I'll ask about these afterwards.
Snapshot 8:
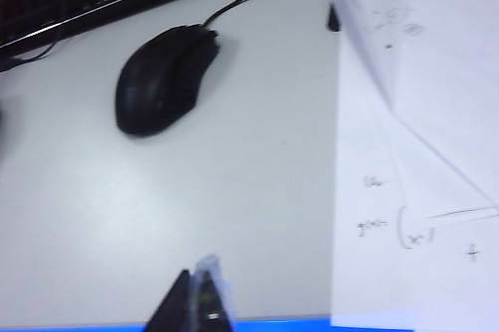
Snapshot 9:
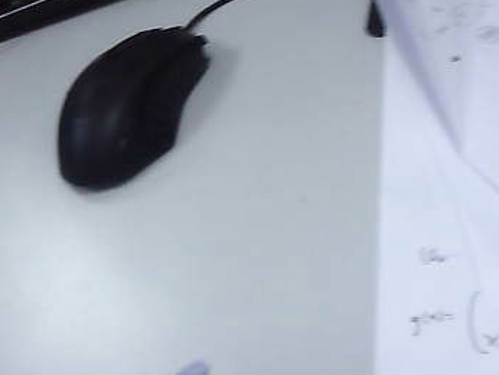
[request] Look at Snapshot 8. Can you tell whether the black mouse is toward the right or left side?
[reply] Left
